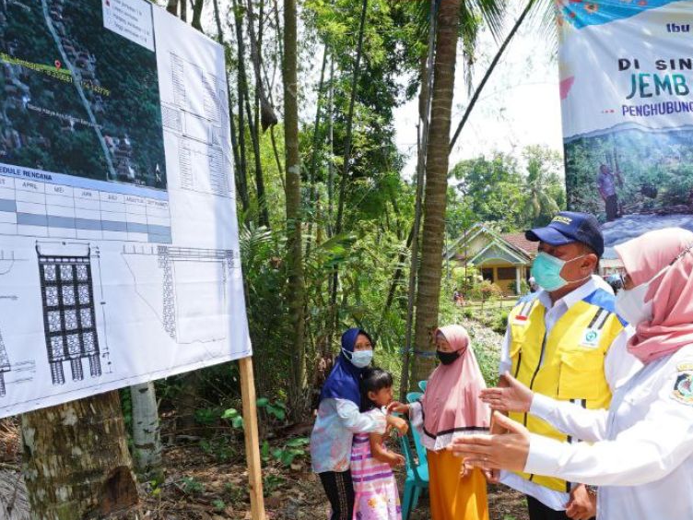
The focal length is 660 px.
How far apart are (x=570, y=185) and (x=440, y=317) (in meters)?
6.52

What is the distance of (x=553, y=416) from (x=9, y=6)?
2228 mm

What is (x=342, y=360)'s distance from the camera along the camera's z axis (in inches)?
156

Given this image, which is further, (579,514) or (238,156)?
(238,156)

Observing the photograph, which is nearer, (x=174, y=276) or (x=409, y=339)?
(x=174, y=276)

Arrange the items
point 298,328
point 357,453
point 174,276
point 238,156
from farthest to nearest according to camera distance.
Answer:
point 238,156, point 298,328, point 357,453, point 174,276

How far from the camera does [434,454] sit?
420cm

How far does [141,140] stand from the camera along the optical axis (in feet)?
8.74

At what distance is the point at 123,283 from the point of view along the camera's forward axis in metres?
2.46

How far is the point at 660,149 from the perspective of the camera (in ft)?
14.4

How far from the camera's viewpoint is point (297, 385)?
6420 mm

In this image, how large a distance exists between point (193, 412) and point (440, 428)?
3.38 meters

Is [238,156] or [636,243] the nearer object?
[636,243]

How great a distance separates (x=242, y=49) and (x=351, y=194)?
4.89 meters

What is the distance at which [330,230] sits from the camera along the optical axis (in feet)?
27.7

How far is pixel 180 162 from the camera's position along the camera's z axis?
291cm

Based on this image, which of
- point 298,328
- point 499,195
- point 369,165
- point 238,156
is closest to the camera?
point 298,328

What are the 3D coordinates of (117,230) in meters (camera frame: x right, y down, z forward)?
(-0.83, -0.11, 2.46)

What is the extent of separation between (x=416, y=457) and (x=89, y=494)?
314 centimetres

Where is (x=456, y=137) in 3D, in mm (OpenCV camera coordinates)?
(1205, -1322, 7164)

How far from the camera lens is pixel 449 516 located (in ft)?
13.1

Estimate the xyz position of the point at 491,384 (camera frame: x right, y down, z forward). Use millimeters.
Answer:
(1884, 1620, 8356)

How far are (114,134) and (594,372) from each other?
2083mm
